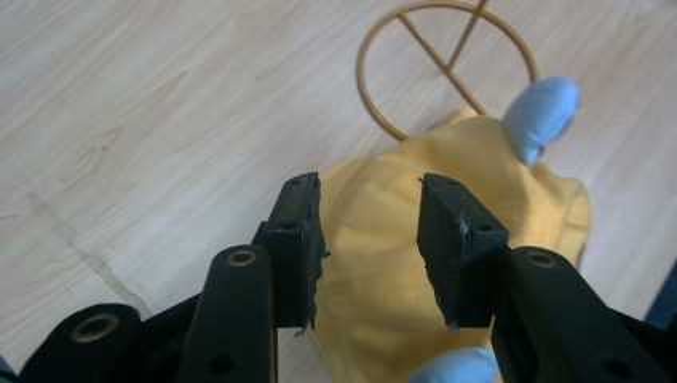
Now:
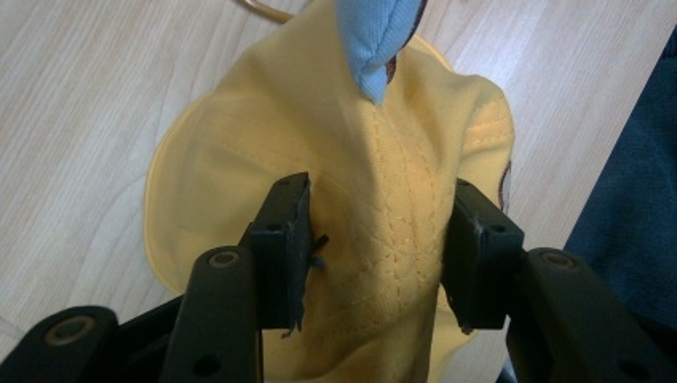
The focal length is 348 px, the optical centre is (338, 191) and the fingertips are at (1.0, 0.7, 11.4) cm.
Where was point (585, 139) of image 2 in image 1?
[644, 258]
